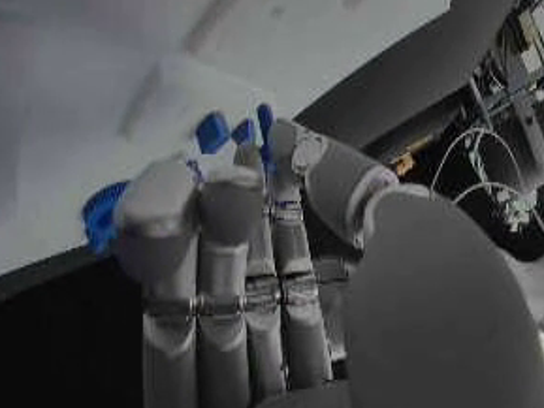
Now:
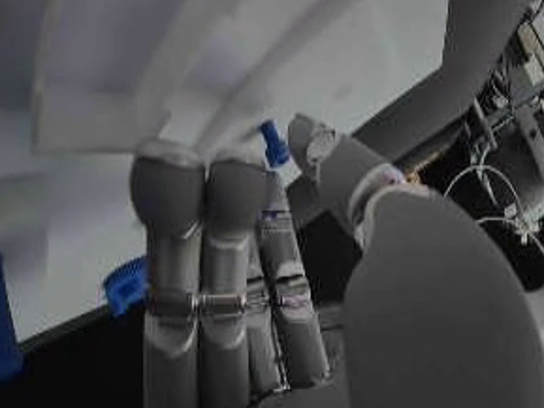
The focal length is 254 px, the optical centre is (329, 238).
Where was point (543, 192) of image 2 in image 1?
[536, 179]
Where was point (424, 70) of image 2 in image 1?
[433, 10]
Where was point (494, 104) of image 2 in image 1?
[490, 90]
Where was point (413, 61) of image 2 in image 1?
out of view
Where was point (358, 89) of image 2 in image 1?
[370, 4]
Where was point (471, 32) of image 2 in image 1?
out of view
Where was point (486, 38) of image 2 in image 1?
out of view
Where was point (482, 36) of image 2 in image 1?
out of view
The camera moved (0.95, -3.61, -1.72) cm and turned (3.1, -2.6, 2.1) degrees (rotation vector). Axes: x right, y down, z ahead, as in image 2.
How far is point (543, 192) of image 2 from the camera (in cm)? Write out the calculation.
Same point in image 1: (536, 179)
Lens distortion: too large to triangulate
Estimated depth ~ 100.1 cm
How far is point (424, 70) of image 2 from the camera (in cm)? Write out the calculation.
Same point in image 1: (433, 10)
Lens distortion: too large to triangulate
Estimated depth ~ 19.7 cm
